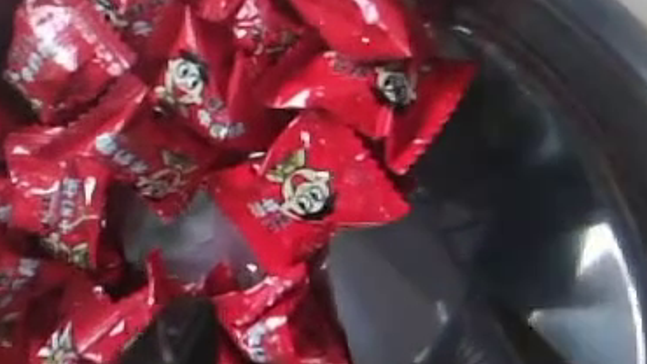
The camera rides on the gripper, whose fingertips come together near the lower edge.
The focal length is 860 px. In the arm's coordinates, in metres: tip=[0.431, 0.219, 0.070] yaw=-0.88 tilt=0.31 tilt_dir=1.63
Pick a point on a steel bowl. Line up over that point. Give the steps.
Steel bowl: pixel (637, 251)
Spot straight below the gripper: (428, 201)
Offset right in the picture ≈ 0.048 m
Offset up in the picture ≈ -0.007 m
Picture right, in the arm's axes = (cos(yaw), sin(yaw)) = (cos(-0.88), sin(-0.88)) = (0.637, -0.771)
Picture up, in the arm's axes = (-sin(yaw), cos(yaw)) = (0.771, 0.637)
Move = offset right * picture right + offset up * picture up = 0.048 * (0.637, -0.771) + (-0.007) * (0.771, 0.637) = (0.025, -0.041) m
Target = tip + move = (0.431, 0.219) + (0.025, -0.041) = (0.456, 0.178) m
Length of the move = sqrt(0.025^2 + (-0.041)^2) = 0.048 m
Already lined up (within 0.02 m)? 0.048 >= 0.02, so no
